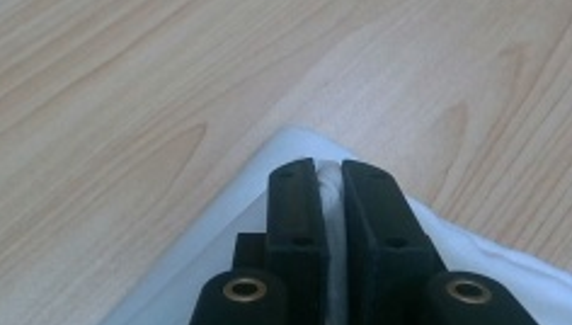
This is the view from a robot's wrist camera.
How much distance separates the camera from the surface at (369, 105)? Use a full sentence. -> Relative to the camera, the surface at (369, 105) sits at a depth of 0.190 m.
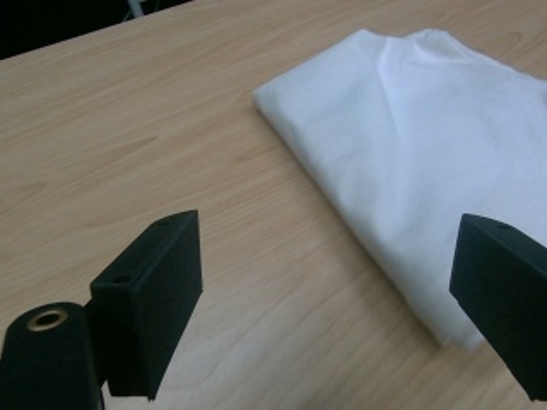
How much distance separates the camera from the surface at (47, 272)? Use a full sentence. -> Relative to the camera, the surface at (47, 272) sits at a depth of 0.192 m.
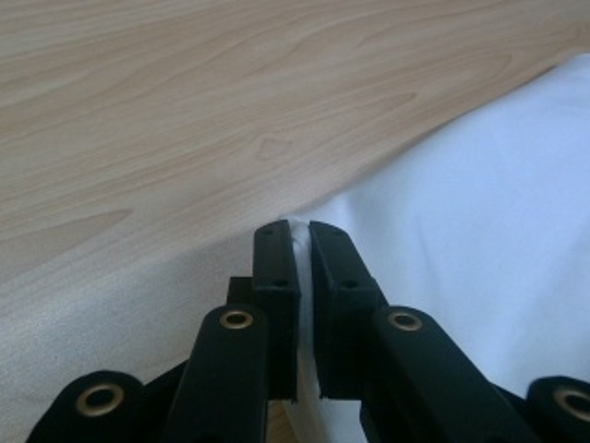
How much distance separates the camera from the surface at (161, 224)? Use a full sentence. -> Relative to the camera, the surface at (161, 224) sits at a depth of 0.161 m.
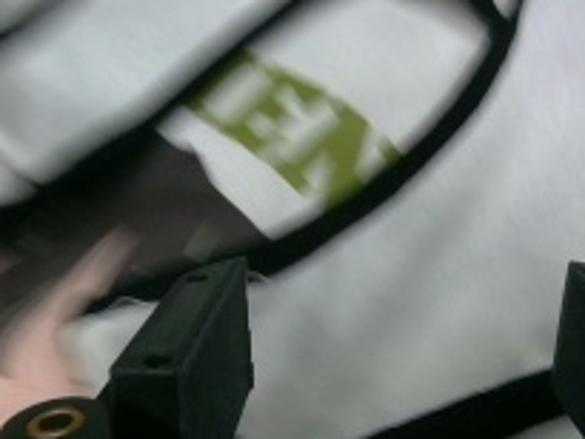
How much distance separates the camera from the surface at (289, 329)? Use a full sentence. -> Relative to the camera, the surface at (289, 329) sits at a depth of 0.124 m.
